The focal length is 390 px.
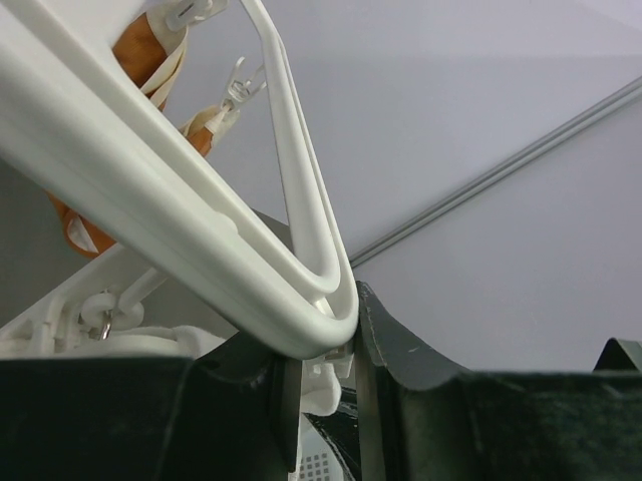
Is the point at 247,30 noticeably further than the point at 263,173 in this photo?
No

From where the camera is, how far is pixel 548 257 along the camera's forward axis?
0.870 meters

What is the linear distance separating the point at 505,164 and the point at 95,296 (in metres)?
1.012

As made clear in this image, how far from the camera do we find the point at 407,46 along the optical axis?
0.675 m

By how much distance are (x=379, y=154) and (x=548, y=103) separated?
0.383 meters

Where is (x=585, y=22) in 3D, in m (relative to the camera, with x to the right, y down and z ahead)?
(0.475, -0.401, 0.710)

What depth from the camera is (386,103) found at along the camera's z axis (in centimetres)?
76.3

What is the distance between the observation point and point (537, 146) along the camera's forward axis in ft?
3.100

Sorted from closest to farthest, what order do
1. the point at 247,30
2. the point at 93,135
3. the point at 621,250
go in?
1. the point at 93,135
2. the point at 247,30
3. the point at 621,250

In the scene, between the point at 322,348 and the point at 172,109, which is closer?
the point at 322,348

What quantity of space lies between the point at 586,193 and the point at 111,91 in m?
1.015

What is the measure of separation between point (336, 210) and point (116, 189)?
0.954 metres

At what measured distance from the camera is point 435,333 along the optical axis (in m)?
0.975

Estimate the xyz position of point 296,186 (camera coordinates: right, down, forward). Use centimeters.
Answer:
(-1.1, -1.9, 14.0)

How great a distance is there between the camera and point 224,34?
59.9cm

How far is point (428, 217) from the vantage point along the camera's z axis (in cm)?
108.8

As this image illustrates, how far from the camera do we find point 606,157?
867mm
